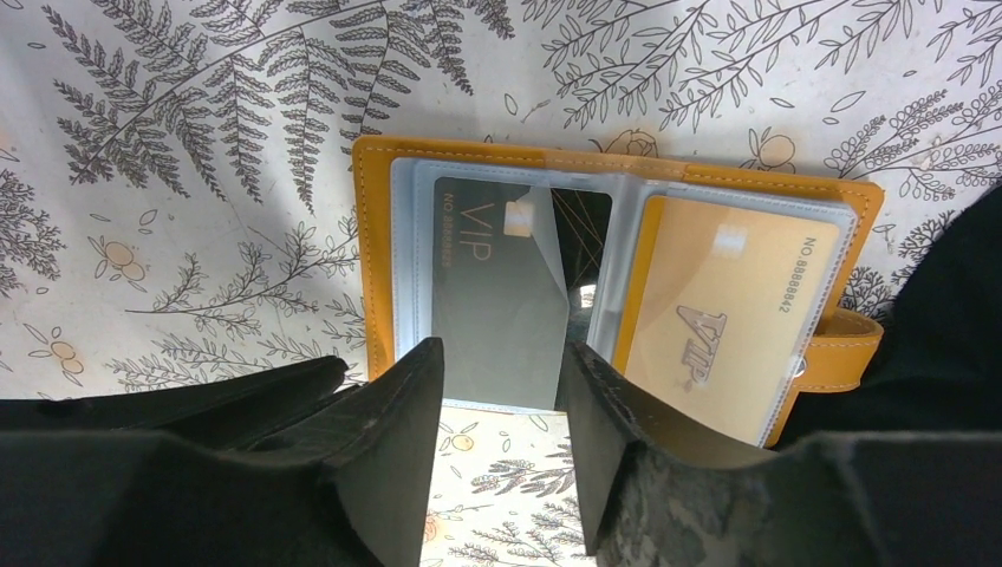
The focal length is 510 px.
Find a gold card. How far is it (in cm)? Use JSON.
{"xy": [735, 266], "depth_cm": 15.5}
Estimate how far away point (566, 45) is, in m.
0.14
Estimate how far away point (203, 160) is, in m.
0.17
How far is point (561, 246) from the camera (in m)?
0.16
